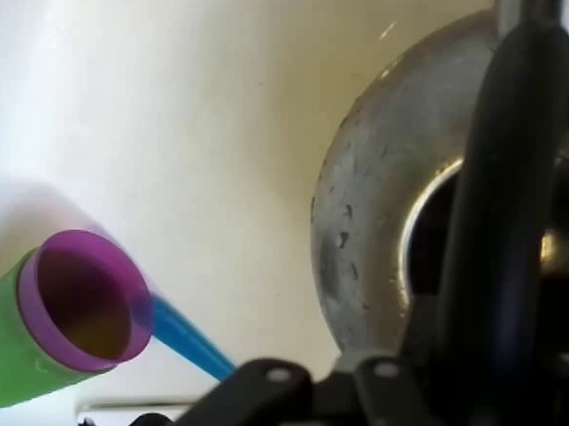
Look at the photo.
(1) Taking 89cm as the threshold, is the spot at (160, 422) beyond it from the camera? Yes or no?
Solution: No
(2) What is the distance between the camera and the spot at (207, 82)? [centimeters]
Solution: About 37cm
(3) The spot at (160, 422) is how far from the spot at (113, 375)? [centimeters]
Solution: About 4cm
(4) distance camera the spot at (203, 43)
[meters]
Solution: About 0.36m
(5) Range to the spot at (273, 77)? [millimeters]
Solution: About 362mm
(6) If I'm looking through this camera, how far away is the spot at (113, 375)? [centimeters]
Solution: About 44cm
